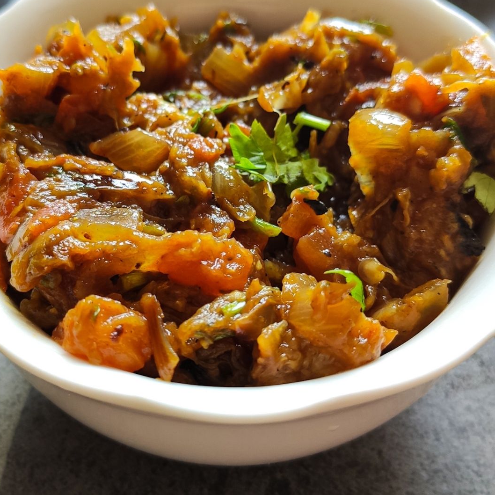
approx. length of the fresh cilantro garnish at (x=275, y=157):
2.4 centimetres
the fresh cilantro garnish at (x=275, y=157) distance to camera:
23.7 centimetres
